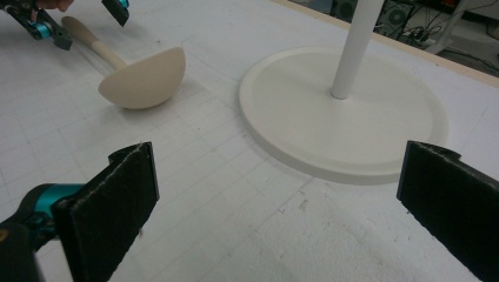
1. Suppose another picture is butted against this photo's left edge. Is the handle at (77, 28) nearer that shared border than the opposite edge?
yes
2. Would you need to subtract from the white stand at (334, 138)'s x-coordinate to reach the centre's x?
yes
